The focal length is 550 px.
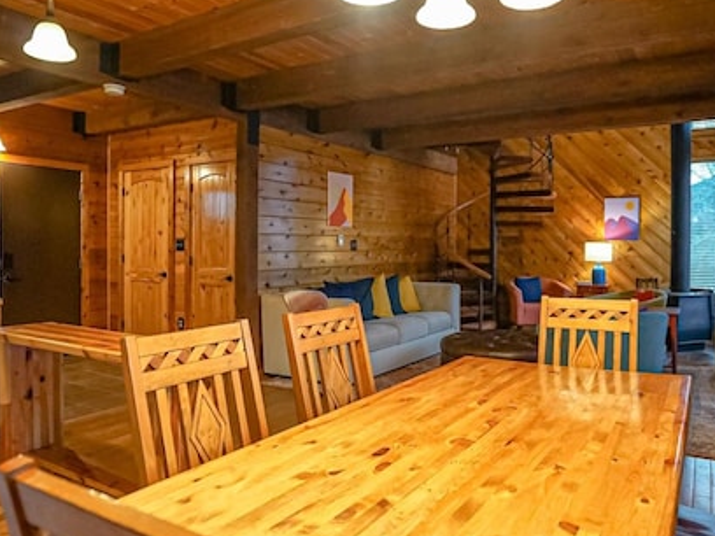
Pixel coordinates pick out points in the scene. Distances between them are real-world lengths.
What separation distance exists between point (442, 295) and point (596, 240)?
3168mm

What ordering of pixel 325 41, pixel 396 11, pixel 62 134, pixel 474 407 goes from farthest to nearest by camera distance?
1. pixel 62 134
2. pixel 325 41
3. pixel 396 11
4. pixel 474 407

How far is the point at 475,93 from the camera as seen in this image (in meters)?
4.77

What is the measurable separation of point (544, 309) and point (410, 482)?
5.07ft

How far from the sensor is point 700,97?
15.0 ft

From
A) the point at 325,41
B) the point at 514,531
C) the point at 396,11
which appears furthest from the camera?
the point at 325,41

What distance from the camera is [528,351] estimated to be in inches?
158

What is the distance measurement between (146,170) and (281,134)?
5.49ft

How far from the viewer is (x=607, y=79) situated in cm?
415

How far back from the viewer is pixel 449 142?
20.9ft

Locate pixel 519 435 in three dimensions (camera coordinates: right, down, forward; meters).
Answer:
(0.43, 0.44, 1.44)

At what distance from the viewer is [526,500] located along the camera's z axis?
1.07 meters

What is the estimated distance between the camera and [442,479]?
1183mm

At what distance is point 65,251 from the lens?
6.37 meters

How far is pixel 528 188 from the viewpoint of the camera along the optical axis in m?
8.46

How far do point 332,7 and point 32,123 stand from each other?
4.48 metres

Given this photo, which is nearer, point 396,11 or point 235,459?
point 235,459

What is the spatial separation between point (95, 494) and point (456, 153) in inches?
346

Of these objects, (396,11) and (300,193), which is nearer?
(396,11)

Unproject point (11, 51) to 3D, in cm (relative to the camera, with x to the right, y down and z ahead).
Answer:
(-202, -128, 344)

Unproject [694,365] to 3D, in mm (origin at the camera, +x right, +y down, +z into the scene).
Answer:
(3560, 1027, 5555)

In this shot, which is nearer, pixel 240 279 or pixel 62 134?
pixel 240 279

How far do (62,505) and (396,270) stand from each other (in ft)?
23.2
